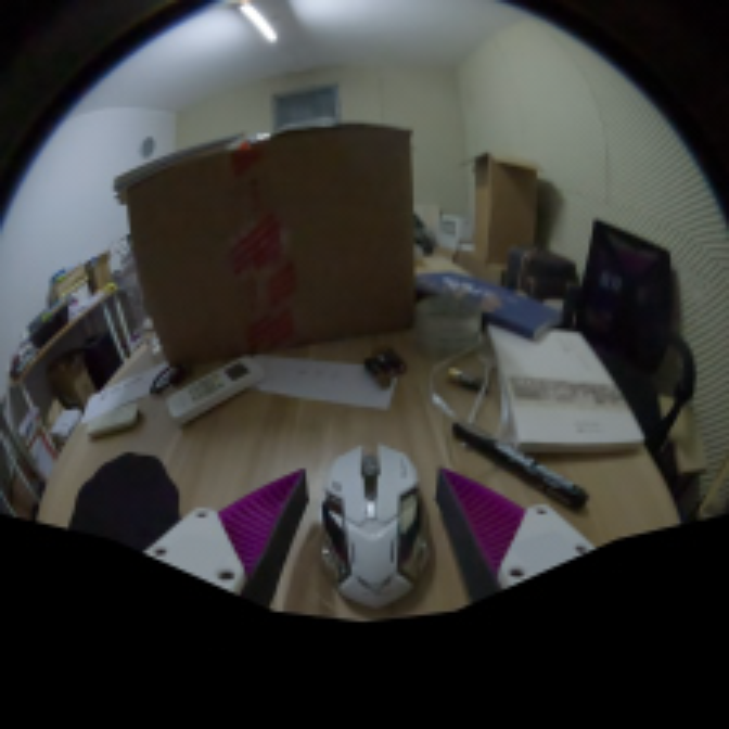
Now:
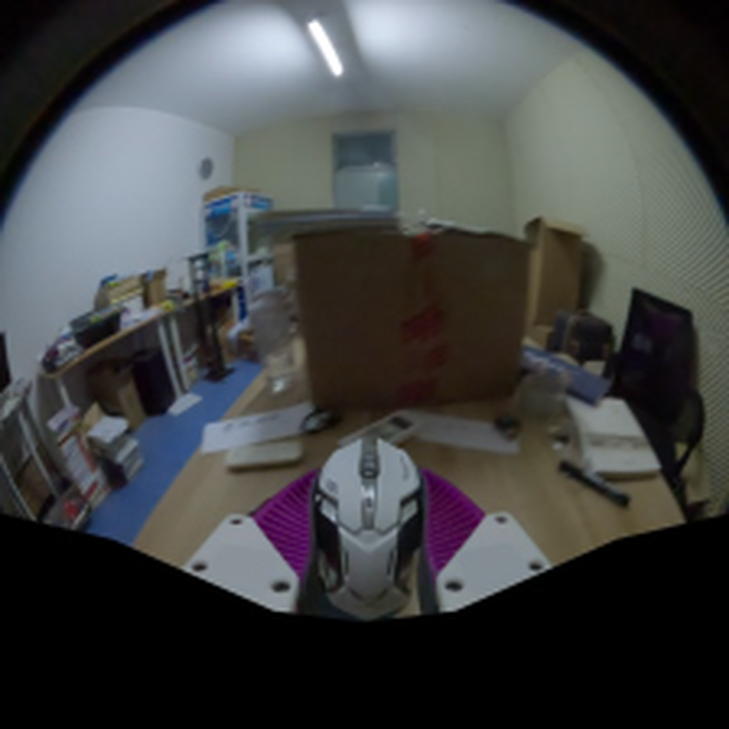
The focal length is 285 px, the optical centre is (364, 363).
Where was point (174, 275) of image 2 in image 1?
[116, 256]
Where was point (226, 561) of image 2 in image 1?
on the gripper
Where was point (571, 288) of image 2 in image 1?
[525, 224]
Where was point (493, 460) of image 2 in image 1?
[344, 418]
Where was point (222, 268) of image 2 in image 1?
hidden
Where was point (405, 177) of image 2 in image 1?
hidden
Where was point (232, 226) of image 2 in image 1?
hidden
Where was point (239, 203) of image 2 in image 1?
hidden
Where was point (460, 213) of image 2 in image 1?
hidden
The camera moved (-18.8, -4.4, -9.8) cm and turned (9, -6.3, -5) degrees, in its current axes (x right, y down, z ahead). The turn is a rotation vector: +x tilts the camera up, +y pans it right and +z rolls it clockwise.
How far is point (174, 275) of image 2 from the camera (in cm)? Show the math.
Match in image 1: (116, 256)
Lens distortion: too large to triangulate
Depth ≈ 240.0 cm
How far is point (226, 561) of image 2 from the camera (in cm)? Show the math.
Match in image 1: it moves with the camera, so can't triangulate
Depth ≈ 7.8 cm
